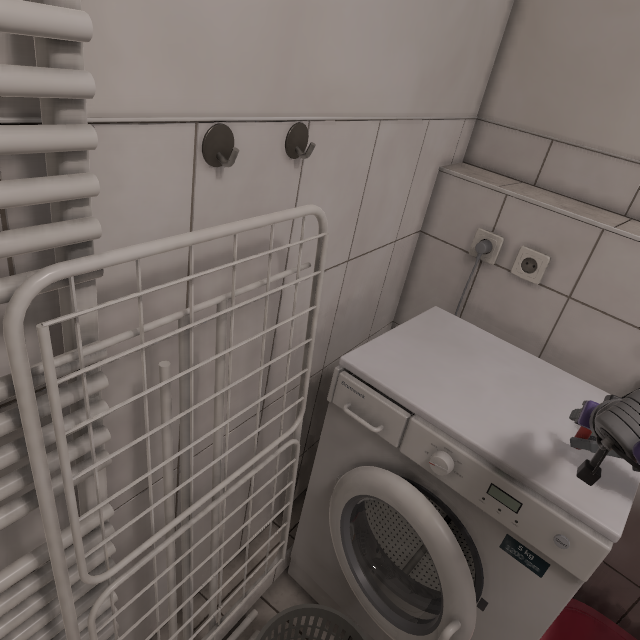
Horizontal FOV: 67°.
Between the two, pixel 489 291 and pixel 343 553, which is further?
pixel 489 291

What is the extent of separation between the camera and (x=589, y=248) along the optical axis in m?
1.179

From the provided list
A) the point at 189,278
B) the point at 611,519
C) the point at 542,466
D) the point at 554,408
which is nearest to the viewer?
the point at 189,278

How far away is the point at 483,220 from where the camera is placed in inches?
52.84

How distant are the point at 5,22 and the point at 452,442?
885mm

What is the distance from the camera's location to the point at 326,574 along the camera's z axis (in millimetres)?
1346

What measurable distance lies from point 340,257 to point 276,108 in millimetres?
440

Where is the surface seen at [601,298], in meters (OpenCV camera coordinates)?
(0.690, -0.053, 1.189)

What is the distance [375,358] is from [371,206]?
36.1cm

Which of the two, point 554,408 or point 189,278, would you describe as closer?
point 189,278

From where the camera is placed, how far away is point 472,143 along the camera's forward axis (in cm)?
148.7

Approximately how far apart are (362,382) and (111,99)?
0.817 metres

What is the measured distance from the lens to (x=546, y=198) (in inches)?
50.48

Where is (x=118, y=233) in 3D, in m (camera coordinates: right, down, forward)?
(-0.256, -0.110, 0.616)

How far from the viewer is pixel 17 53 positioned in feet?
1.466

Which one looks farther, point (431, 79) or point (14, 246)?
point (431, 79)

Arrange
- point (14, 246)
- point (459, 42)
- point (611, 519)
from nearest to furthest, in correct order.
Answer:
point (14, 246), point (611, 519), point (459, 42)

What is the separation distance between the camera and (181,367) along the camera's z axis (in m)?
0.678

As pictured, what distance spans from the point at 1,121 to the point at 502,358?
3.607ft

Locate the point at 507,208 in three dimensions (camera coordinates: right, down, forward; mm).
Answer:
(498, -296, 1289)

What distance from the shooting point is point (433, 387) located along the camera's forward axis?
104.4 centimetres

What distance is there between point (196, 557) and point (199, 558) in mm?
20

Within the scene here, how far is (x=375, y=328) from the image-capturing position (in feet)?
5.055
